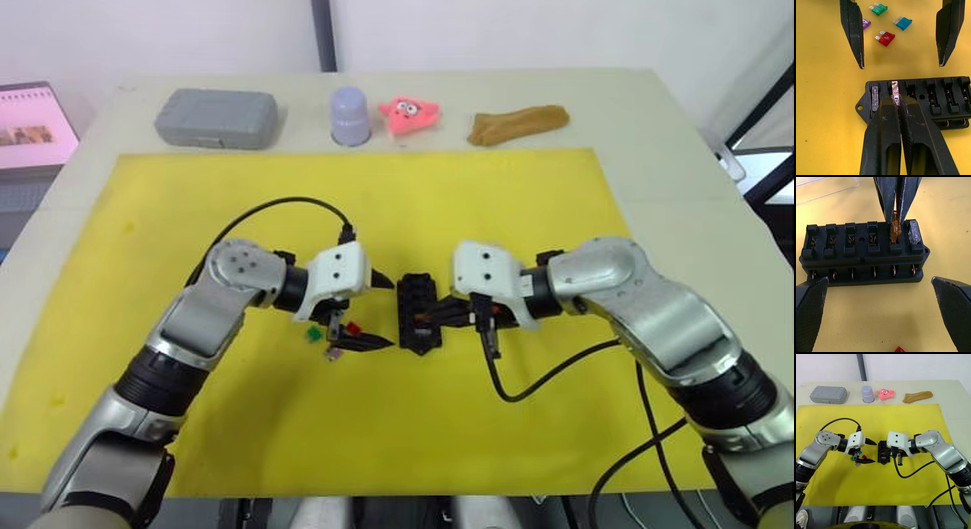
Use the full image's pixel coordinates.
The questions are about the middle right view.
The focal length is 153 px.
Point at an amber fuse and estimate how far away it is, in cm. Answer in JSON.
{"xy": [895, 231], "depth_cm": 11.1}
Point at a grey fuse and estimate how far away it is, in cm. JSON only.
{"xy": [915, 236], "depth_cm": 11.7}
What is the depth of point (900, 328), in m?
0.119
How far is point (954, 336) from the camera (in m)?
0.076
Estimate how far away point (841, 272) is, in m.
0.130
